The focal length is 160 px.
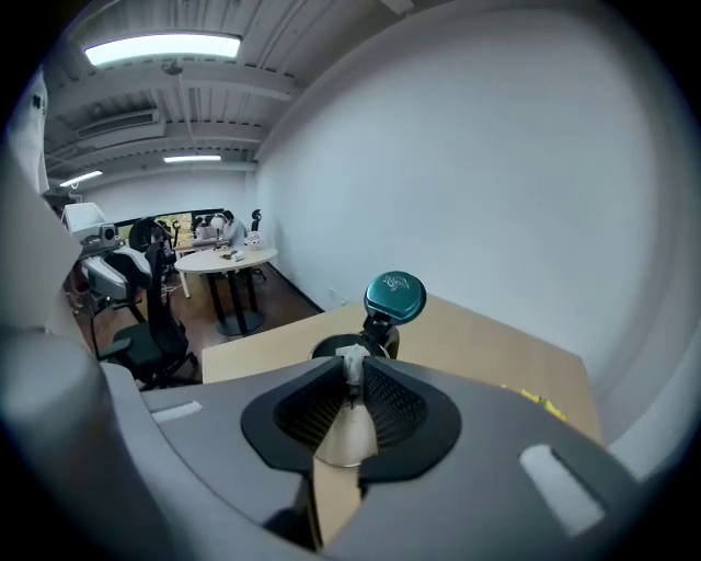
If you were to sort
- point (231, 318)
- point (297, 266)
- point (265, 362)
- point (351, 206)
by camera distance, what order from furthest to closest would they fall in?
1. point (297, 266)
2. point (231, 318)
3. point (351, 206)
4. point (265, 362)

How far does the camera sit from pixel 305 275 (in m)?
2.123

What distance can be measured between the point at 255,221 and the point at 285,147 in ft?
4.305

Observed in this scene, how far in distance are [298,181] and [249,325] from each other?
1.810 meters

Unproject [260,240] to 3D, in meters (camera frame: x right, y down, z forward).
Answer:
(-0.972, -0.393, 1.603)

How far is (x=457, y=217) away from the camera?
692mm

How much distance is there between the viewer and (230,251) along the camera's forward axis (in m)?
1.481

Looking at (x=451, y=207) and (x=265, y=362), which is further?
(x=451, y=207)

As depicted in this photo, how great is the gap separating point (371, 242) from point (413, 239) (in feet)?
1.068

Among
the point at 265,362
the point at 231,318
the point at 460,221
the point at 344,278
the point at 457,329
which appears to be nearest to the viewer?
the point at 265,362

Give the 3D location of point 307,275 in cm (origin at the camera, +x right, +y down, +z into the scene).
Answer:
(-57.0, -2.5, 207.3)

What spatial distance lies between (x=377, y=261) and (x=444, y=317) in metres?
0.613

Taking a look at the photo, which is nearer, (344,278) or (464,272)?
(464,272)

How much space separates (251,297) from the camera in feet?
5.891

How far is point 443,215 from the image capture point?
29.24 inches

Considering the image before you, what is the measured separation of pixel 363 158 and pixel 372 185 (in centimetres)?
24.6

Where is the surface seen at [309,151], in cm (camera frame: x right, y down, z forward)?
(-47.7, -141.7, 157.0)

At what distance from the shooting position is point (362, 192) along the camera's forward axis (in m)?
1.126

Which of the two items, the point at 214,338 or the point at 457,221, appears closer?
the point at 457,221

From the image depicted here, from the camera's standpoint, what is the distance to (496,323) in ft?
1.913

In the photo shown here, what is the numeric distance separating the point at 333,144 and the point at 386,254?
1.137 m

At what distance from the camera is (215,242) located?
199.6 centimetres

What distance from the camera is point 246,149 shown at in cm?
366.1
